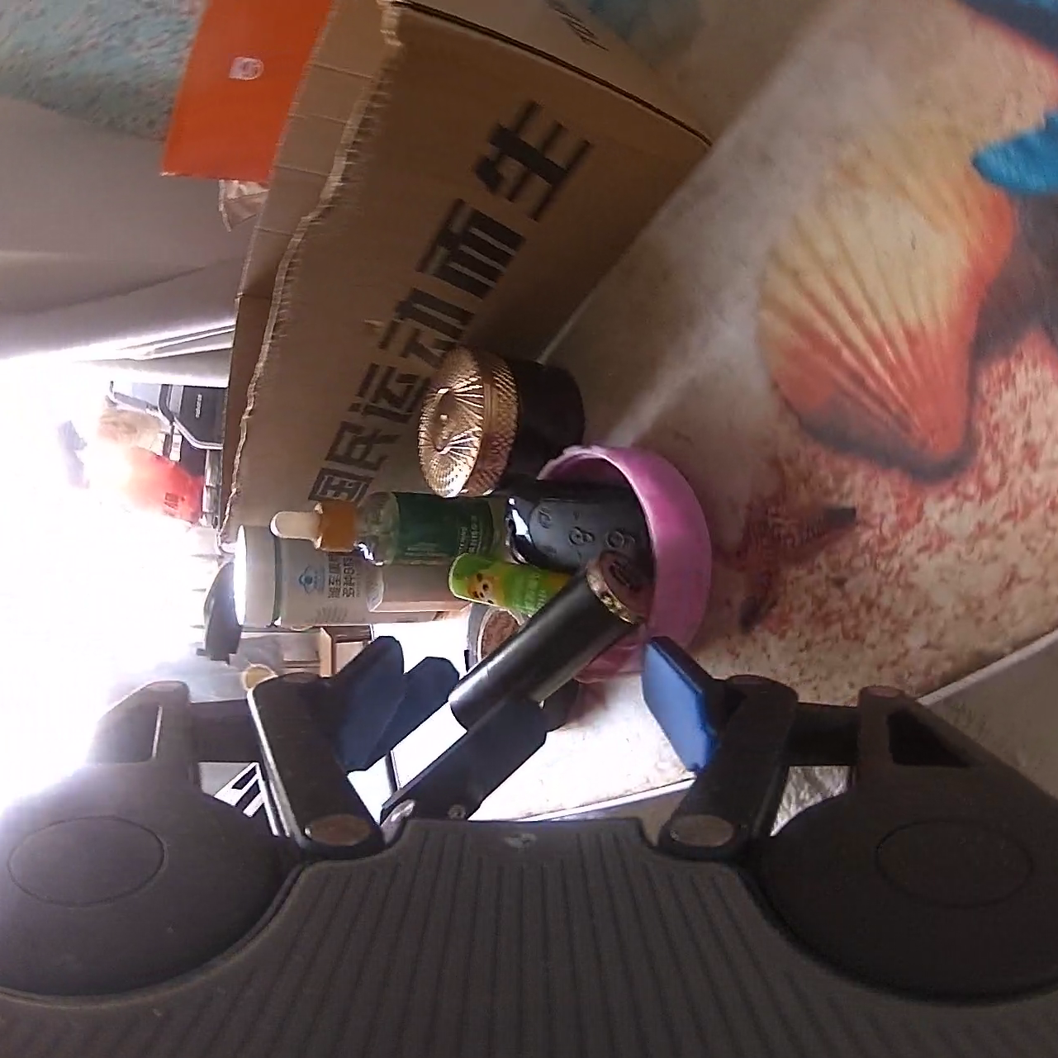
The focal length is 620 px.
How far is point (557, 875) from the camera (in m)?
0.053
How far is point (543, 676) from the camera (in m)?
0.165
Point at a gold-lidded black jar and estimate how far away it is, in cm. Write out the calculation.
Position in the image: (495, 419)
Endpoints: (486, 493), (516, 359)
Span in pixels = sqrt((516 - 486)^2 + (493 - 359)^2) = 137 px
True span ≈ 5.3 cm
Depth = focal length * true span / span in pixels = 620 * 5.3 / 137 = 24.0 cm
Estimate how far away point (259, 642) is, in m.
2.346
